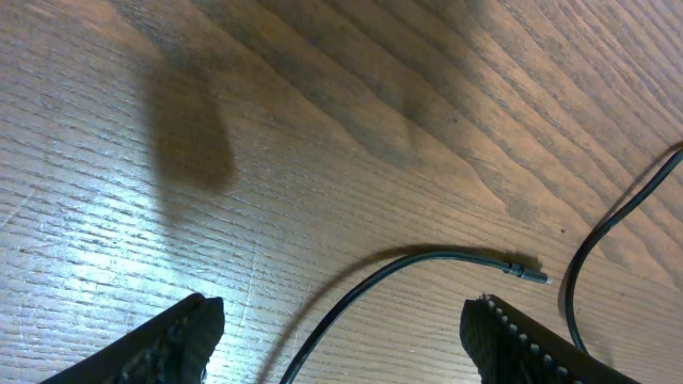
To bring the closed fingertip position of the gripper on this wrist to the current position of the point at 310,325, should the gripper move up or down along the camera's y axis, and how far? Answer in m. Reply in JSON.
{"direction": "down", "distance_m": 0.025}

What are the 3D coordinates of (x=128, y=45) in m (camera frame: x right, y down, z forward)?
(-0.066, -0.045, 0.105)

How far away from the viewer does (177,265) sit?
0.127 metres

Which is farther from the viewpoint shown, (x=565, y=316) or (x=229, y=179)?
(x=565, y=316)

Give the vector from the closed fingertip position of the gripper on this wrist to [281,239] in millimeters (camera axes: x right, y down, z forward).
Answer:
(-24, -15, 43)

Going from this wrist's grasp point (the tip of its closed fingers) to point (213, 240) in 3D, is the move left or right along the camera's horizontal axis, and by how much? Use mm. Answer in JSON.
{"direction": "left", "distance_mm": 48}

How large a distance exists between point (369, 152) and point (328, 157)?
0.057 feet

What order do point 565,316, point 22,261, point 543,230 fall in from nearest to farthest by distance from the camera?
point 22,261 < point 543,230 < point 565,316

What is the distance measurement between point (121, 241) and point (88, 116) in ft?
0.140

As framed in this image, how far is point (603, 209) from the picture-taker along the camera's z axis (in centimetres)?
19.6

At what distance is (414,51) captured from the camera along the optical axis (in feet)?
0.443

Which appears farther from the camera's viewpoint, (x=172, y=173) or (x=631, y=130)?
(x=631, y=130)

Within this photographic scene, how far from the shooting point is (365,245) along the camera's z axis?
0.496ft

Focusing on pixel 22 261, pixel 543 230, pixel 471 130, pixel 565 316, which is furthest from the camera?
pixel 565 316

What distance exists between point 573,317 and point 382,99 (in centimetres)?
18.3

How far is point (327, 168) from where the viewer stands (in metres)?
0.136

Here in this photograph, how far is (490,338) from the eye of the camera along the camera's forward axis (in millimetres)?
87

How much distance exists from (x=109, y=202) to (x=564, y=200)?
0.682ft

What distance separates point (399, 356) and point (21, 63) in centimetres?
18.6

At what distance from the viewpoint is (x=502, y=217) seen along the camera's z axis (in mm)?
173

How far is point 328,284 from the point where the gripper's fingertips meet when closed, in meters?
0.056

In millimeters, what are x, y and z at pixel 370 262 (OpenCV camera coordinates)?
(12, 31, 154)

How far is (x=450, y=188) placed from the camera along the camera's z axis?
0.518ft

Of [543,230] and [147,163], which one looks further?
[543,230]

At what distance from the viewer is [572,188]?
0.184 metres

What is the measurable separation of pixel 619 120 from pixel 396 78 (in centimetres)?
13.4

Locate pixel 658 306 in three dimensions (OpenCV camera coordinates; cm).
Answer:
(22.3, 8.1, 24.3)
